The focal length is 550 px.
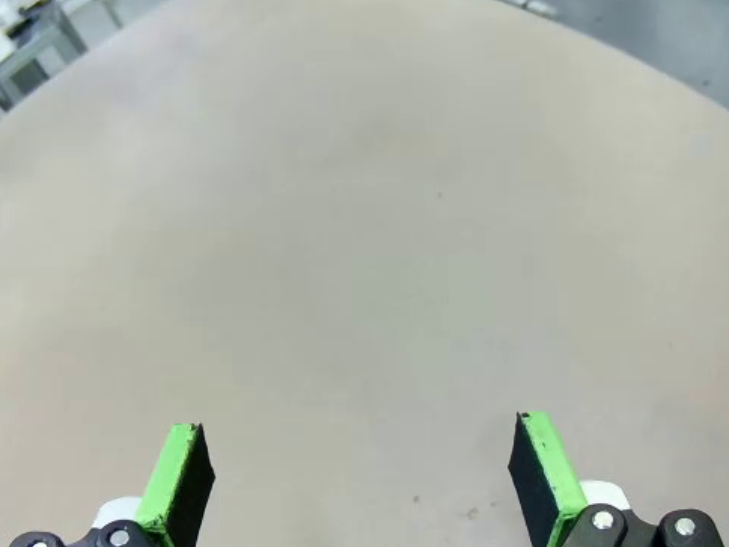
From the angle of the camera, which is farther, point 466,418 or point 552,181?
point 552,181

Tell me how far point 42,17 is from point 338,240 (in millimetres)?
2435

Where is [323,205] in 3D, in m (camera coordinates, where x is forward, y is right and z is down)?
(0.370, -0.028, -0.046)

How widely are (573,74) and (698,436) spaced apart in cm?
28.5

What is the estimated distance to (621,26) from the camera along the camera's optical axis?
2.012 meters

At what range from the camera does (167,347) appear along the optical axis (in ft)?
1.091

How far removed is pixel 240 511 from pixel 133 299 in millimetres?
188

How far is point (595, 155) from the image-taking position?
327 millimetres

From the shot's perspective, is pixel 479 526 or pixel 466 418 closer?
pixel 479 526

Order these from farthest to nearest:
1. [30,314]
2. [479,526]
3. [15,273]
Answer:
[15,273] > [30,314] > [479,526]

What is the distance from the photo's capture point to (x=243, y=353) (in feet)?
1.023

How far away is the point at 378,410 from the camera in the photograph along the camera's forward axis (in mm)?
266

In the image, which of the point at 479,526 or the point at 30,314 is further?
the point at 30,314

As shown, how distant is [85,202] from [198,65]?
0.219 m

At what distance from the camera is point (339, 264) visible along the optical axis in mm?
333

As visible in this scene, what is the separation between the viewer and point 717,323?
237 millimetres

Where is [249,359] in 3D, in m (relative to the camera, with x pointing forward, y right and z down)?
(0.308, -0.066, 0.049)

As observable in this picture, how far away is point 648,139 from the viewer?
323 millimetres

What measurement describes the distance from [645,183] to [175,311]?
312 mm

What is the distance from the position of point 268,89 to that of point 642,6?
2.345 m

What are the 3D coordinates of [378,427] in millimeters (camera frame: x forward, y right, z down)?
(260, 7, 75)

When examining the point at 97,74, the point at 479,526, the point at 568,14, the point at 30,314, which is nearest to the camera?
the point at 479,526

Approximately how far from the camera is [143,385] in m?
0.319
